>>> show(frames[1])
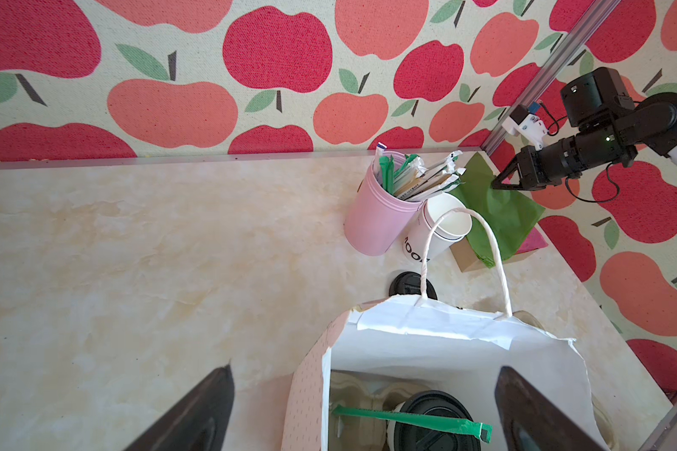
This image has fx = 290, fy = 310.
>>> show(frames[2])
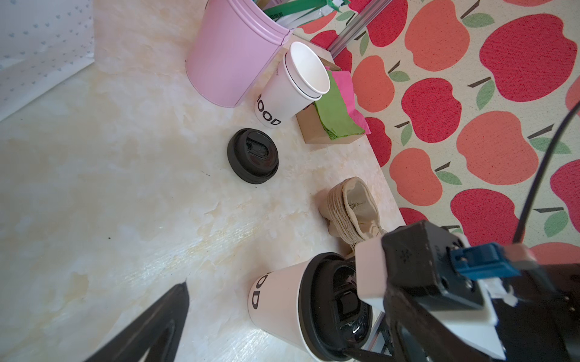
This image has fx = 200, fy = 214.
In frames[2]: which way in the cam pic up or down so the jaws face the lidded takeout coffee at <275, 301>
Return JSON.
{"value": "down"}

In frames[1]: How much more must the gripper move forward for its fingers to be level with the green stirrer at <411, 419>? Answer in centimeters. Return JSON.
{"value_cm": 9.8}

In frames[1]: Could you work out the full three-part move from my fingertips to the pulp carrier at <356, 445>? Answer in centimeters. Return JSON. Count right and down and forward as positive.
{"right_cm": -0.6, "down_cm": 30.2, "forward_cm": 13.3}

